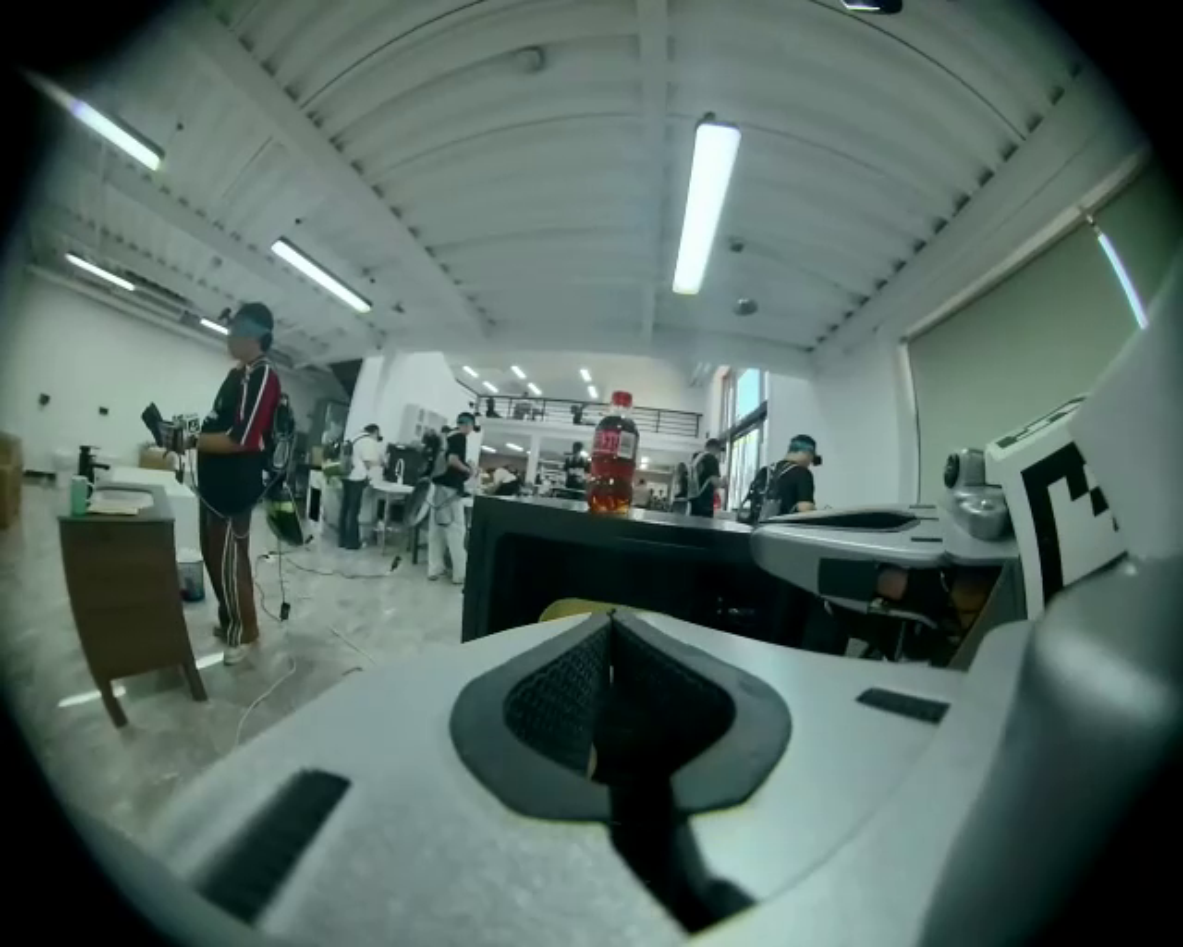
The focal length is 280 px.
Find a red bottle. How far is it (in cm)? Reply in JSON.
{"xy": [614, 444], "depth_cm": 33.6}
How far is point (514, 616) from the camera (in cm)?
31.2
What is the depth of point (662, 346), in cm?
273.5
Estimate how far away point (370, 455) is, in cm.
278.2
